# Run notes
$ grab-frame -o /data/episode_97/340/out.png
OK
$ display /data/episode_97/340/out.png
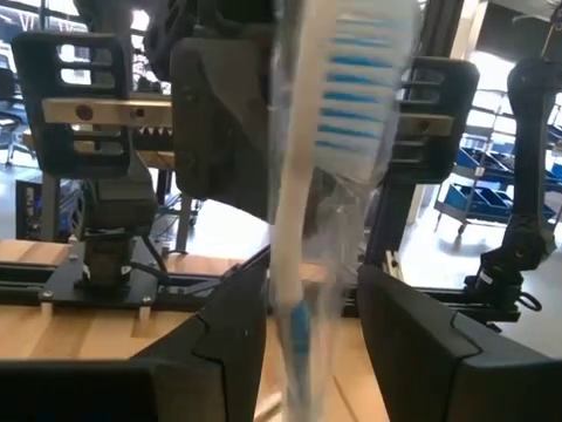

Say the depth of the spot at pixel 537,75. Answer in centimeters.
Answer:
54.7 cm
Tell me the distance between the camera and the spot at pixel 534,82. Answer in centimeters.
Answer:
55.0 cm
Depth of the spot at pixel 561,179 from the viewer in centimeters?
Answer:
464.6 cm
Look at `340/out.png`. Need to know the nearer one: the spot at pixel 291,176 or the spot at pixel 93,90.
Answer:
the spot at pixel 291,176
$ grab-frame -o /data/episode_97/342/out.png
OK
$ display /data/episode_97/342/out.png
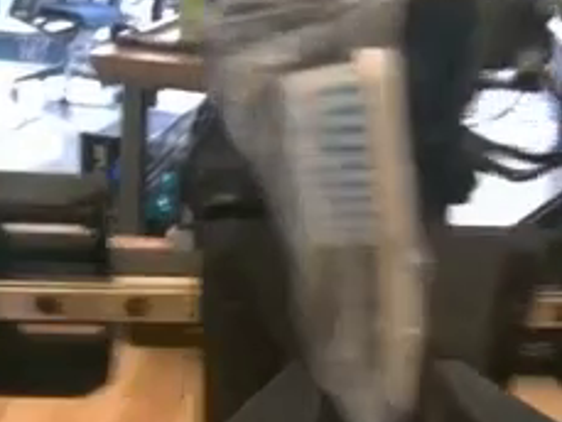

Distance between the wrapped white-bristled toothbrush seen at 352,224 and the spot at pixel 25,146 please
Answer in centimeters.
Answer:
398.2 cm
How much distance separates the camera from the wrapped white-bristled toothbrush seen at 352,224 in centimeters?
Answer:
11.2 cm
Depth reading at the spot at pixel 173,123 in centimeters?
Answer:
217.4 cm
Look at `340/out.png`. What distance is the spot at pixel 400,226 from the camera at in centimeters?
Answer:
52.2 cm
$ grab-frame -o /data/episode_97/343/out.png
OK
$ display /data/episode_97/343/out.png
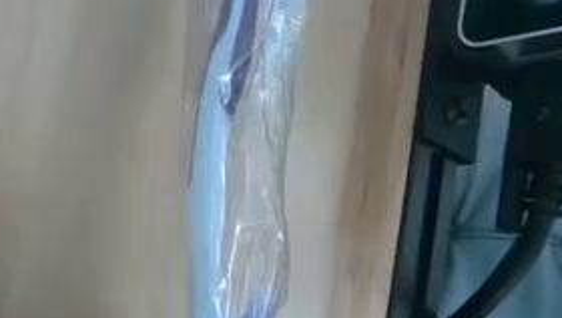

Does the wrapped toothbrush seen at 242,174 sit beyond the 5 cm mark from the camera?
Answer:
yes
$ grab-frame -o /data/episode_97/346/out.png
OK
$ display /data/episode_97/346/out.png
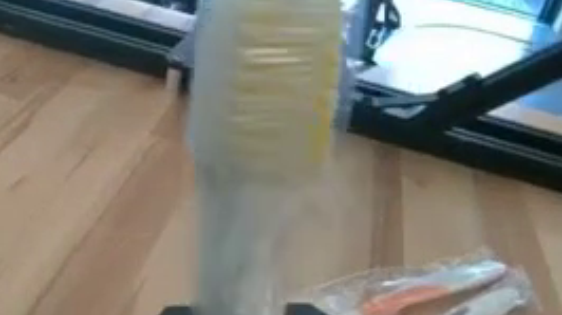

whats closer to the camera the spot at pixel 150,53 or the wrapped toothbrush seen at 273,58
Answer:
the wrapped toothbrush seen at 273,58
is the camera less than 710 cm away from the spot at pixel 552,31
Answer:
yes
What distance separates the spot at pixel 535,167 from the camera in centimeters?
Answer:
54.6 cm
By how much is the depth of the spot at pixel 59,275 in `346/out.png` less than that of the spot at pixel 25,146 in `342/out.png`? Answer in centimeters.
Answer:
357.8 cm
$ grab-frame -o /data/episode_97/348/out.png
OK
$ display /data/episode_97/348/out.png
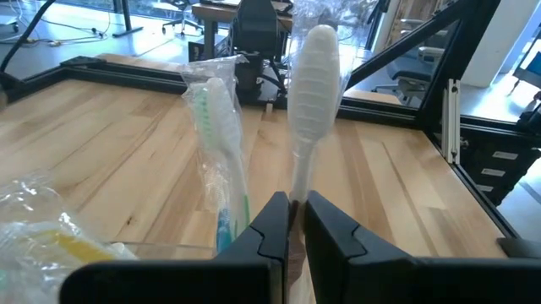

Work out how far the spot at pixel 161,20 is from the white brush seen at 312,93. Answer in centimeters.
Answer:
495.6 cm
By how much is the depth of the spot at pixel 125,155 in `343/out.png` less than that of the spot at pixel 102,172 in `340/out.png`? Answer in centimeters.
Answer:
5.0 cm
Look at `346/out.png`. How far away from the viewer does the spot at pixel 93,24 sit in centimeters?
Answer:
60.3 cm
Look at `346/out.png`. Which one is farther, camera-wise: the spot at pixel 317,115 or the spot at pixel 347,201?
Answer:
the spot at pixel 347,201
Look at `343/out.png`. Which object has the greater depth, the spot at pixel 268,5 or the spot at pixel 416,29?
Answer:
the spot at pixel 416,29
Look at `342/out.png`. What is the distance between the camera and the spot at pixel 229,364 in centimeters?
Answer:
17.3 cm
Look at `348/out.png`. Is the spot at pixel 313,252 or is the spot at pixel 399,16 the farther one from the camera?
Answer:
the spot at pixel 399,16
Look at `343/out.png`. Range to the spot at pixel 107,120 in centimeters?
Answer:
11.7 cm
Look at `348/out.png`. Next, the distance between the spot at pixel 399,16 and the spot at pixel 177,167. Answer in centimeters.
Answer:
410.6 cm
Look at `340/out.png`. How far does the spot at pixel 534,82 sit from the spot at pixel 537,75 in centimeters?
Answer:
1.0 cm
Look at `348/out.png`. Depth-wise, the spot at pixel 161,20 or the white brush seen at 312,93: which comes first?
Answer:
the white brush seen at 312,93
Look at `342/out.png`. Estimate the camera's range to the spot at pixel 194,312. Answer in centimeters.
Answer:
18.5 cm
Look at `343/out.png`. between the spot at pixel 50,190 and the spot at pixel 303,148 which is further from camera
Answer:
the spot at pixel 303,148
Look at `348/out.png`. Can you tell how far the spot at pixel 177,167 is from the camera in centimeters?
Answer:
35.8 cm
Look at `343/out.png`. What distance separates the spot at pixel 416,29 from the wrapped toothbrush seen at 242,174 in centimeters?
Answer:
9.6 cm
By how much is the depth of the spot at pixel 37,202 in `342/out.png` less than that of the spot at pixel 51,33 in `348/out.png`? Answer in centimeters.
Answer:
325.7 cm
